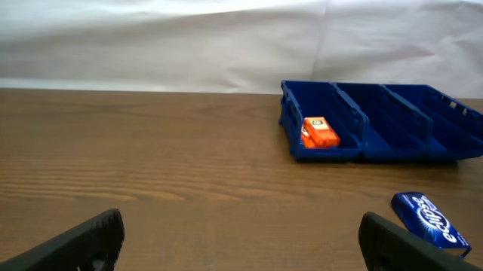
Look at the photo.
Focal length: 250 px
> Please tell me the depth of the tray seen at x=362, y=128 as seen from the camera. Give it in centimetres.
It's 35.9 cm away.
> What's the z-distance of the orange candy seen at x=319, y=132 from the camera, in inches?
The depth is 15.1 in.
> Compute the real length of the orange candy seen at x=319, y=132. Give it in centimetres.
About 6.0 cm, I think.
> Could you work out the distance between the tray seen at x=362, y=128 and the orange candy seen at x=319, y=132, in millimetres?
Around 61 mm.
